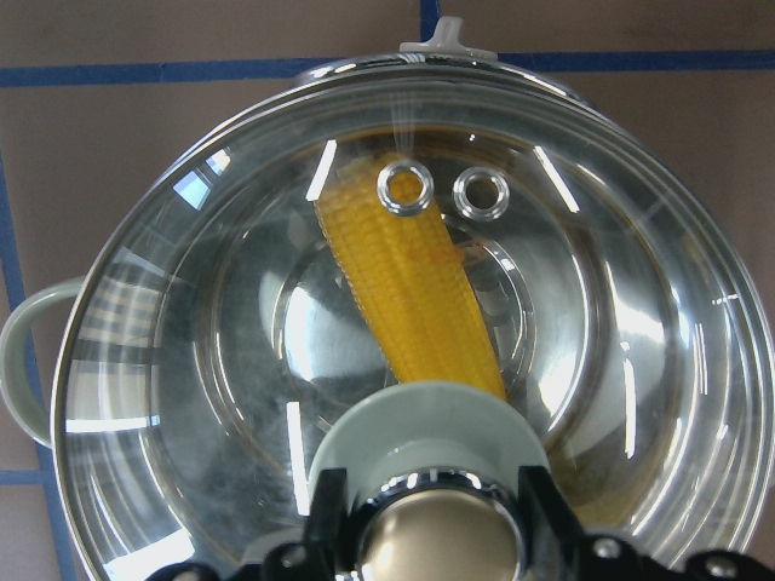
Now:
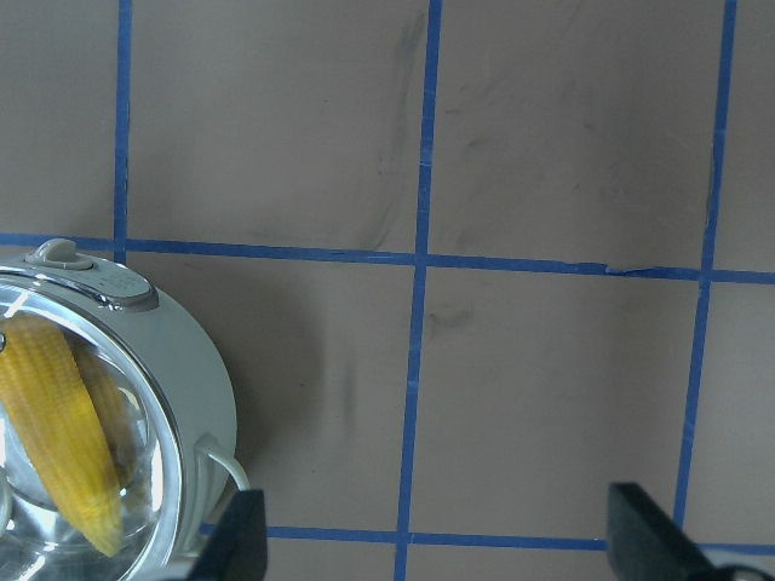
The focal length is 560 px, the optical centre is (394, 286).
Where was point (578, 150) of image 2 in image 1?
out of view
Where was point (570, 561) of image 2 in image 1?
out of view
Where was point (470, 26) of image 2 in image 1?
out of view
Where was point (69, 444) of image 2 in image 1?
[472, 356]
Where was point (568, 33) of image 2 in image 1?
out of view
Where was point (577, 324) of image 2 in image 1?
out of view
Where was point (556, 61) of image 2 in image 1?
out of view
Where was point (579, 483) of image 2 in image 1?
out of view
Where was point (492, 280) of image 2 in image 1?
out of view
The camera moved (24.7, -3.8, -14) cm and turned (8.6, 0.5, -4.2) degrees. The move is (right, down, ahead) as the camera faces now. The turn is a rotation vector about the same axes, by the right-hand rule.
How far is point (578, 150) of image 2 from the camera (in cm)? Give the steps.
Same point in image 1: out of view, so can't triangulate
Depth ≈ 45.2 cm
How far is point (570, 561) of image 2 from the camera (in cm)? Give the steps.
Same point in image 1: out of view, so can't triangulate
Depth ≈ 48.5 cm
